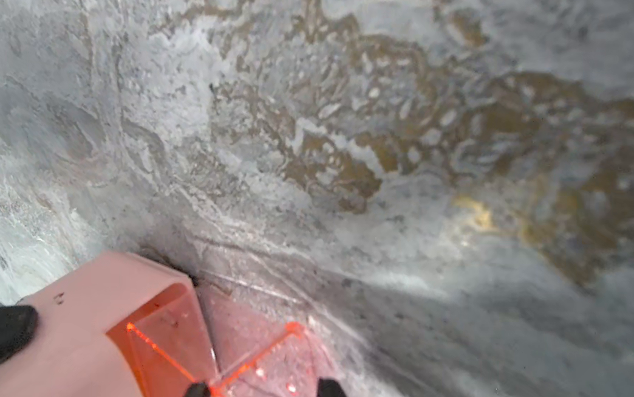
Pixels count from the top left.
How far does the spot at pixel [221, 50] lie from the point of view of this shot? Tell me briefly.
Approximately 9.6 cm.

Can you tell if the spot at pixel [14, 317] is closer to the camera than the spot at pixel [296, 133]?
No.

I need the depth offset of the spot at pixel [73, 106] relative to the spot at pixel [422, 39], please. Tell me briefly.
8.8 cm more distance.

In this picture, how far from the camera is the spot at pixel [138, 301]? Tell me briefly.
The depth is 12.8 cm.

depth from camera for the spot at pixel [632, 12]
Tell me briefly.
That's 5.3 cm.

